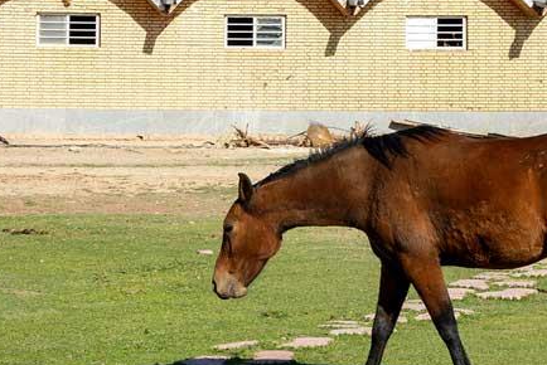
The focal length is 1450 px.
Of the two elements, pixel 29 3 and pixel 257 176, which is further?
pixel 29 3

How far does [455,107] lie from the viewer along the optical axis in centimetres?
3896

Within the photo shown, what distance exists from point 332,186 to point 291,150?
23735mm

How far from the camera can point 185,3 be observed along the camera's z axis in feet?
126

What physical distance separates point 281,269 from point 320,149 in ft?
23.7

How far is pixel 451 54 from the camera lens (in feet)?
128

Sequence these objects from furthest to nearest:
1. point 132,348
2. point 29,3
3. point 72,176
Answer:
point 29,3 → point 72,176 → point 132,348

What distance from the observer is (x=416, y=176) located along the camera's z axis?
9.44 m

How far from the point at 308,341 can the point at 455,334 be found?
9.01 feet

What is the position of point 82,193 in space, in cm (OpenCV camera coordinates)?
(-330, 19, 2513)

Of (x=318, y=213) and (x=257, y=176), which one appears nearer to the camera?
(x=318, y=213)

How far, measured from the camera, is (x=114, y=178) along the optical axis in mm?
27112

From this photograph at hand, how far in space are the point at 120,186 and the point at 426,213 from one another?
55.9 feet

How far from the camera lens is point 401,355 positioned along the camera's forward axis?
11344mm

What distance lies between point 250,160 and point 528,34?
11610mm

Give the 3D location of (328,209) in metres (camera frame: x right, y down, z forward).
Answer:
(0.37, 0.18, 9.75)

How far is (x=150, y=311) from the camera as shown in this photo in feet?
46.0

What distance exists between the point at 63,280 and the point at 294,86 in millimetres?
23128

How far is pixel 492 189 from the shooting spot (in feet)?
30.2

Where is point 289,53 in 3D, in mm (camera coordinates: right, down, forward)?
(422, -3444, 38722)

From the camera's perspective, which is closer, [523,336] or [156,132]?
[523,336]

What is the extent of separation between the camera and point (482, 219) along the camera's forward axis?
9234mm

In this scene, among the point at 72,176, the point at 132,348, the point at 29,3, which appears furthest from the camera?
the point at 29,3
